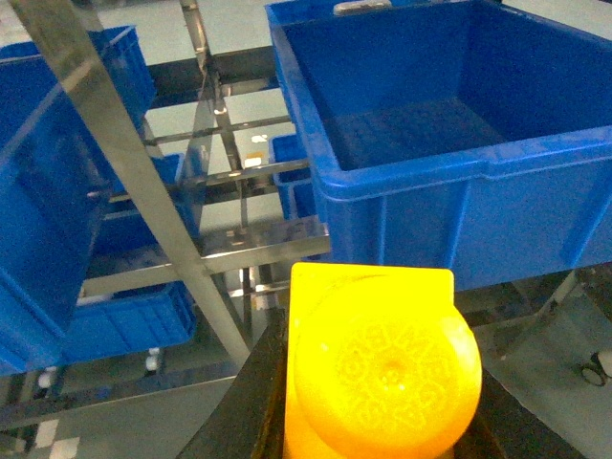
the depth at pixel [154, 343]?
[A] 827 mm
[B] 525 mm
A
What's the z-distance of pixel [220, 329] from the camera?
[A] 596 mm
[B] 346 mm
[C] 1026 mm
A
Camera-to-pixel [167, 314] range?
[A] 778 mm
[B] 415 mm
[C] 221 mm
A
So how far is pixel [220, 329] from pixel [167, 314]?
[A] 415 mm
[B] 236 mm
B
how far away is pixel [184, 254] from the camera in this shot
[A] 878 mm
[B] 436 mm
B
Depth estimate for pixel [57, 150], please.
[A] 245 mm
[B] 428 mm
[C] 750 mm
B
I'd like the distance from the camera to pixel [55, 148].
[A] 424 mm
[B] 613 mm
A
